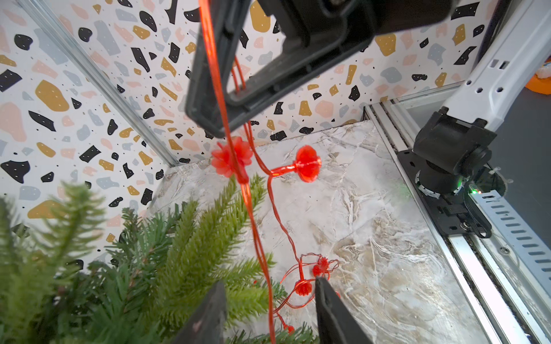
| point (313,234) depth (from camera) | 40 cm |
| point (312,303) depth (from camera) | 33 cm |
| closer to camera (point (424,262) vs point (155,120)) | point (424,262) |
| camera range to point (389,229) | 37 cm |
